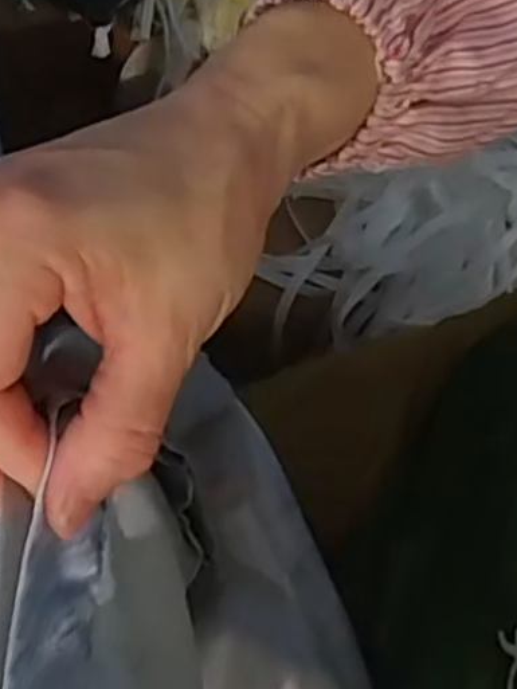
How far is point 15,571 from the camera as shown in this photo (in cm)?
21.3

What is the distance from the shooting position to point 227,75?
0.777 feet

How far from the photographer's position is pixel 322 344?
0.713 meters

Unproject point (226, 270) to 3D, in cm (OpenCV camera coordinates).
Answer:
(-0.8, -1.9, 22.2)

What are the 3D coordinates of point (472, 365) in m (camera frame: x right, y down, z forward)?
(0.107, 0.009, 0.467)

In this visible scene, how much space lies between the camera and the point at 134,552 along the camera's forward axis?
10.19 inches

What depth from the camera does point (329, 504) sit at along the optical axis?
0.499m

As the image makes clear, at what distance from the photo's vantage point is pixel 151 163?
0.689 ft

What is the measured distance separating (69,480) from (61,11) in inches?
19.24

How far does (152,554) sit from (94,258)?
10.3cm

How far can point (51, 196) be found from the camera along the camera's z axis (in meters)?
0.196

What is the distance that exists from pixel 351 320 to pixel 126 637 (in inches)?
18.03

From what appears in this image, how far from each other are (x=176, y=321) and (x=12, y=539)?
0.064m

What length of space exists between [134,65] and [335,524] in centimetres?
36.5

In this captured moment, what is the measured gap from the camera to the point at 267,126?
0.231 m

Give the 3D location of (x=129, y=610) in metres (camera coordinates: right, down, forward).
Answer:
(-0.035, 0.070, 0.251)

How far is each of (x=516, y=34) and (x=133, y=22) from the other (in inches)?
16.10

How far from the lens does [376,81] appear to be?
26.1 cm
